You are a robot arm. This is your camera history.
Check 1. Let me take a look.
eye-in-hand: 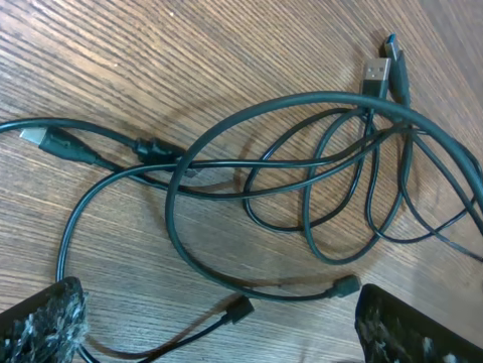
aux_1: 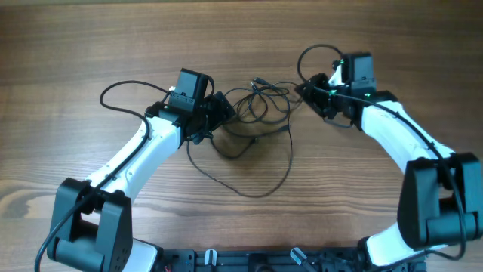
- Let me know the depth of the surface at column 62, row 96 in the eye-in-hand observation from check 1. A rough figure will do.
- Depth: 13 cm.
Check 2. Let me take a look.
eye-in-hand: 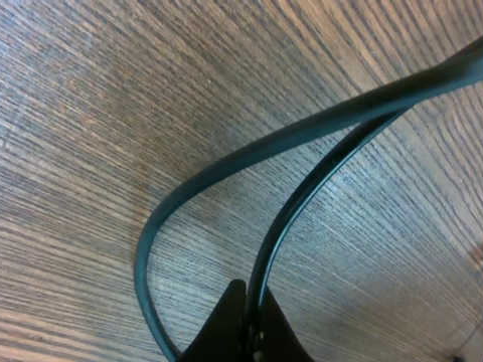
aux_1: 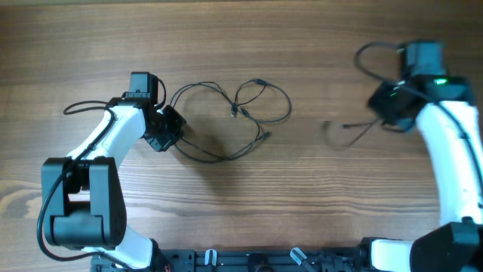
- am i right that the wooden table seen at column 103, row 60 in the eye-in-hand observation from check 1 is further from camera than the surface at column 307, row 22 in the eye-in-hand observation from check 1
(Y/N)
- N
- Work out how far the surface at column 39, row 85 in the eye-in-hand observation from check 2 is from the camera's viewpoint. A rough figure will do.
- I'd say 7 cm.
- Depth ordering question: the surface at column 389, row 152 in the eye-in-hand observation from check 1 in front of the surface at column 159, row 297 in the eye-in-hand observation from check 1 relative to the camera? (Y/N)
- N
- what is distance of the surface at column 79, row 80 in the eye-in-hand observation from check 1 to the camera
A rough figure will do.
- Maybe 13 cm.
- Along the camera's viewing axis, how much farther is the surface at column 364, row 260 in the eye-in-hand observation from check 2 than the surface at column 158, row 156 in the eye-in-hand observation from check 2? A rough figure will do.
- Depth difference is 5 cm.
